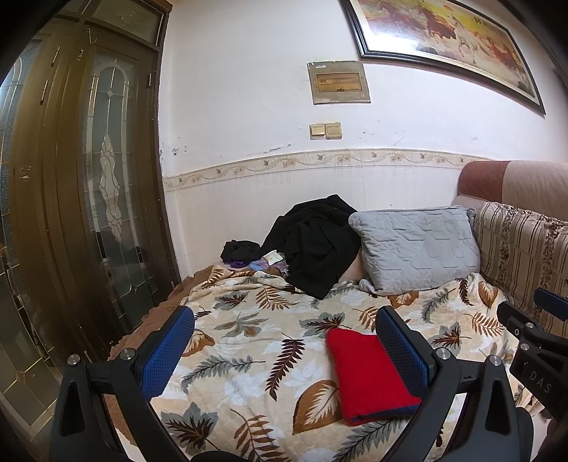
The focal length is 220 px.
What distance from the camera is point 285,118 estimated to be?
3.530ft

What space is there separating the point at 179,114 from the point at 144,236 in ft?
2.770

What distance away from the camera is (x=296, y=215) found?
1078 mm

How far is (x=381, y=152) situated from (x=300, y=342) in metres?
1.029

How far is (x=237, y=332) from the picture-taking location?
0.619 m

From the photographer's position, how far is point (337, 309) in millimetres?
714

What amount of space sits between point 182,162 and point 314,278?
3.675 ft

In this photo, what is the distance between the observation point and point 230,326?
2.128 feet

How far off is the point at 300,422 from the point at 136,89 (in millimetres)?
1684

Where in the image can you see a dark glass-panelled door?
(88, 213)

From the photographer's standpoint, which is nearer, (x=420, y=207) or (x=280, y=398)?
(x=280, y=398)

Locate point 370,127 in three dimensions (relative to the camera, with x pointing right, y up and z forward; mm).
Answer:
(477, 645, 1001)

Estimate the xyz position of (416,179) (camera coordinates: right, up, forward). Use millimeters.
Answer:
(756, 369, 1023)

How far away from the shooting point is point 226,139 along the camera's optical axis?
1169mm

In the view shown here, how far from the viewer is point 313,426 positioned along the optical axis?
0.303m

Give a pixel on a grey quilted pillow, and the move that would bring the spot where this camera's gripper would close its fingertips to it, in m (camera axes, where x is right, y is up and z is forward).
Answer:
(415, 248), offset (0.523, 0.019, 0.619)

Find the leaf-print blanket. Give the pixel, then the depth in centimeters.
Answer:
[255,341], 57.6 centimeters

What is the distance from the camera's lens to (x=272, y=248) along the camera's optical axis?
1123mm

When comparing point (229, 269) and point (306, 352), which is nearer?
point (306, 352)

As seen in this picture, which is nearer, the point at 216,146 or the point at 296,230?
the point at 296,230
